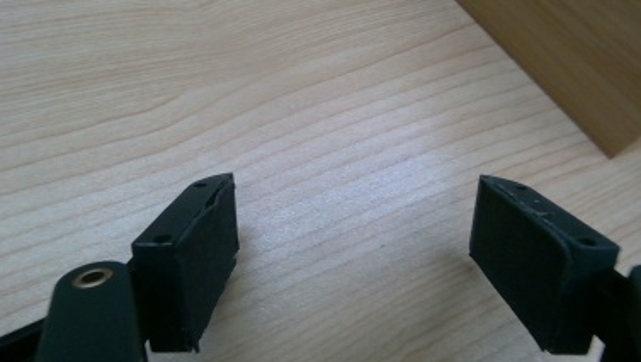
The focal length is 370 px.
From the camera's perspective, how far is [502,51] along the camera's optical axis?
155 mm

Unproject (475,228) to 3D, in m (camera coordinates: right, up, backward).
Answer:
(0.039, -0.012, -0.093)

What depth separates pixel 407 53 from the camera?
0.151 m

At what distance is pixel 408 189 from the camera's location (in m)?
0.119

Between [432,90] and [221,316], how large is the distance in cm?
10.8

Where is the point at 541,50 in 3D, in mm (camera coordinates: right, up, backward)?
(84, 50, -139)

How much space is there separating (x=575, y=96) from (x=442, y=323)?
0.320 feet

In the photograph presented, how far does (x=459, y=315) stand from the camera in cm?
10.0

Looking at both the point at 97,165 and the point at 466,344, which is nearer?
the point at 466,344

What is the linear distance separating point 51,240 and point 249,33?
103mm

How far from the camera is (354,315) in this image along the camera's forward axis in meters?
0.098

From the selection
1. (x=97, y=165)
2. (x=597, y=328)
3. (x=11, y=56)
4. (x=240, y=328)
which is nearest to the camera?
(x=597, y=328)

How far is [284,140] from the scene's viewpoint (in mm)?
125

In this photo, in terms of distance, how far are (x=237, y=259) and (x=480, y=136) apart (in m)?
0.093

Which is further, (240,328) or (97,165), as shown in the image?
(97,165)

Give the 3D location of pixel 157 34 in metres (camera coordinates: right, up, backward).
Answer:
(-0.066, 0.059, -0.148)

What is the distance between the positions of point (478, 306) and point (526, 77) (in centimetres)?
9.8

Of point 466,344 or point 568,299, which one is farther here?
point 466,344

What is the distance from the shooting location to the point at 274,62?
0.144 metres

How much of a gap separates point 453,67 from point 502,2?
3.3 centimetres

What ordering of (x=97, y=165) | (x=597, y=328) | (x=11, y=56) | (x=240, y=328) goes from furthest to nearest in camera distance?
(x=11, y=56) → (x=97, y=165) → (x=240, y=328) → (x=597, y=328)

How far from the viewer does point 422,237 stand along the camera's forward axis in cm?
11.1

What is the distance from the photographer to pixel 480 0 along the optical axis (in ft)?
0.519
